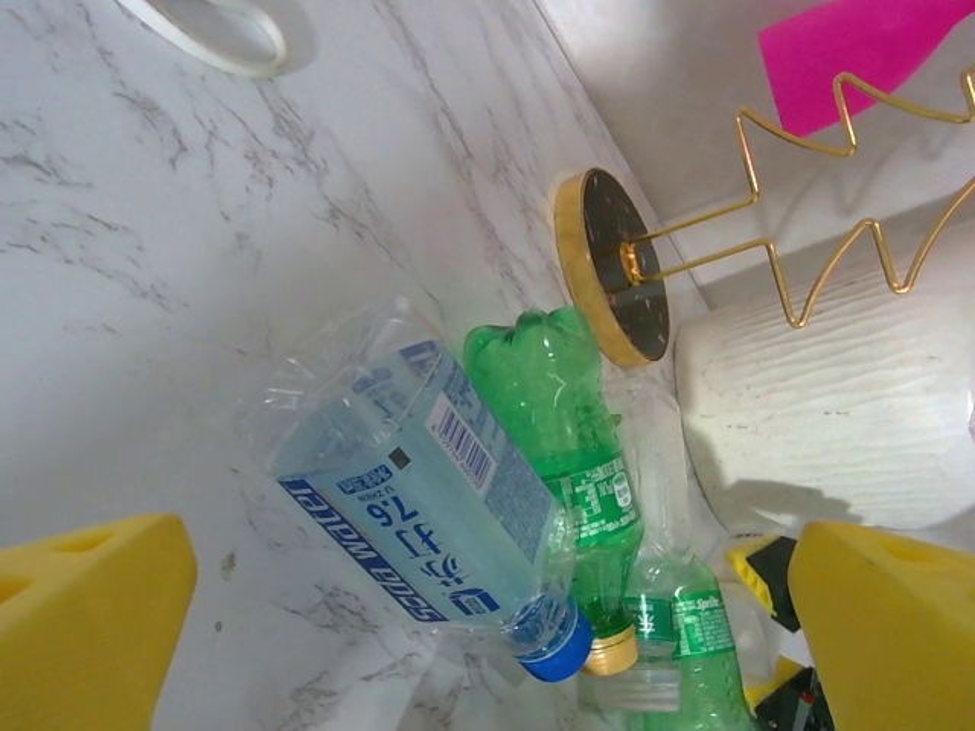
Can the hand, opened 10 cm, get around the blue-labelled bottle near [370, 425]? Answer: yes
